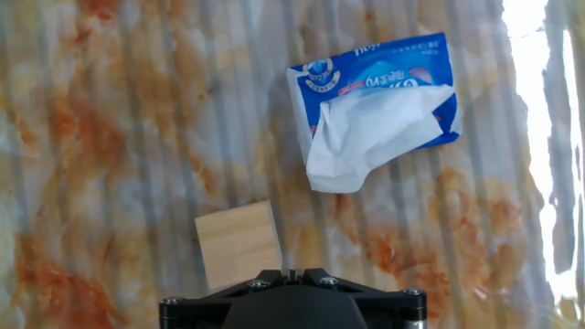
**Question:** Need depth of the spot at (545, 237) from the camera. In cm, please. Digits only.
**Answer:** 40.3

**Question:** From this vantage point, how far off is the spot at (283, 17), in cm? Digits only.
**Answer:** 40.7

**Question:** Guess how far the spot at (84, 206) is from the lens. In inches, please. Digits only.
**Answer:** 15.6

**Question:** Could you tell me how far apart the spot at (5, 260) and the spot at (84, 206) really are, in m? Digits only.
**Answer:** 0.091

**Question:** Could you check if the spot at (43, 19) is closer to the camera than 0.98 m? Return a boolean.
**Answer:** true

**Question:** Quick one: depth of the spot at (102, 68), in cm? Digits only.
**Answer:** 40.2

